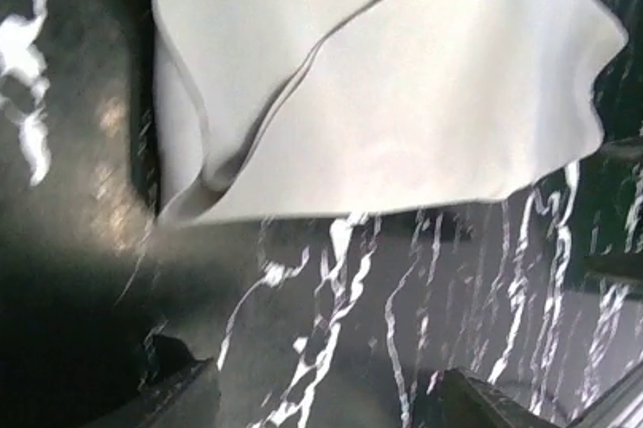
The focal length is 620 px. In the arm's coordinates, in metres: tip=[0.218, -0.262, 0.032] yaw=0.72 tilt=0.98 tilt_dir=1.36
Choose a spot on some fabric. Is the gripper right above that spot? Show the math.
Fabric: at (358, 62)
Spot straight below the gripper: (252, 351)
Error right in the picture ≈ 0.029 m
Error up in the picture ≈ 0.072 m
Picture right, in the arm's axes = (cos(yaw), sin(yaw)) = (cos(0.72), sin(0.72)) = (0.752, 0.659)
Picture up, in the arm's axes = (-sin(yaw), cos(yaw)) = (-0.659, 0.752)
Move = error right × picture right + error up × picture up = 0.029 × (0.752, 0.659) + 0.072 × (-0.659, 0.752) = (-0.026, 0.073) m
Target = tip + move = (0.218, -0.262) + (-0.026, 0.073) = (0.192, -0.189) m
Length of the move = √((-0.026)² + 0.073²) = 0.077 m
Lined up (within 0.02 m)? 0.077 ≥ 0.02, so no
